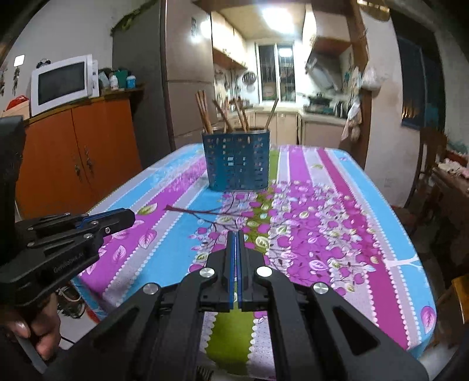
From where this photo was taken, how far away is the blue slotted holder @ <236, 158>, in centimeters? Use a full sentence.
From where the picture was taken, the blue slotted holder @ <236, 158> is about 38.5 centimeters away.
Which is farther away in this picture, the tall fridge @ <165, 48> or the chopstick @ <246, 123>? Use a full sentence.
Between the chopstick @ <246, 123> and the tall fridge @ <165, 48>, the one that lies farther from the camera is the tall fridge.
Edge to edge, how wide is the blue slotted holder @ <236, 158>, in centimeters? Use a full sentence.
The real-world width of the blue slotted holder @ <236, 158> is close to 14.3 centimeters.
